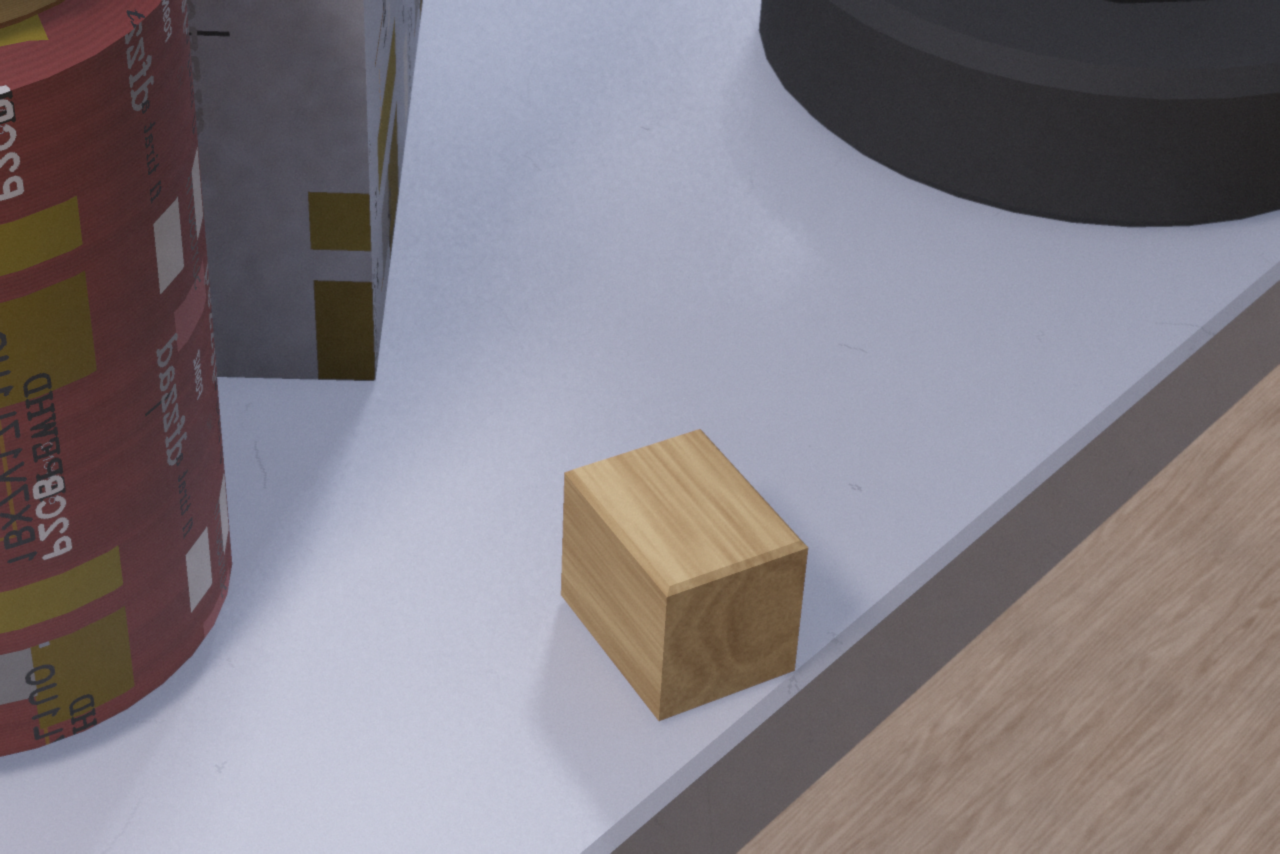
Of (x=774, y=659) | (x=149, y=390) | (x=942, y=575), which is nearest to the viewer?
(x=149, y=390)

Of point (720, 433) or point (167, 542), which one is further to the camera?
point (720, 433)

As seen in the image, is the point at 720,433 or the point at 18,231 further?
the point at 720,433

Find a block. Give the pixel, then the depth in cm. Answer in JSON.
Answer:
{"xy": [681, 572], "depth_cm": 35.2}

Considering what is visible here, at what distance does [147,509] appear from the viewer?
34.0cm

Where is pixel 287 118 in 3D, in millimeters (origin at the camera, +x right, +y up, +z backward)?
(-56, 49, -394)

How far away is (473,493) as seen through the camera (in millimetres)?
406

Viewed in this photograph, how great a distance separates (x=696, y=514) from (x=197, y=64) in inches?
4.25

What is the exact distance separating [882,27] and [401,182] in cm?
9.7

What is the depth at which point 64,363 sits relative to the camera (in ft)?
1.03

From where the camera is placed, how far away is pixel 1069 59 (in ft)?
1.50

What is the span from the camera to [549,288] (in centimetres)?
45.2

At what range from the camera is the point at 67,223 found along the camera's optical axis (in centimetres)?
30.3

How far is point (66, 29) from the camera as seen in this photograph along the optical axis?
0.29 metres

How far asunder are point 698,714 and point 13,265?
4.92 inches

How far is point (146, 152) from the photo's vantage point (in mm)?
311

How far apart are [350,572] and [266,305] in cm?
5.5

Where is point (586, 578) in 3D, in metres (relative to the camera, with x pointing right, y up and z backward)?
(-0.008, -0.023, -0.374)
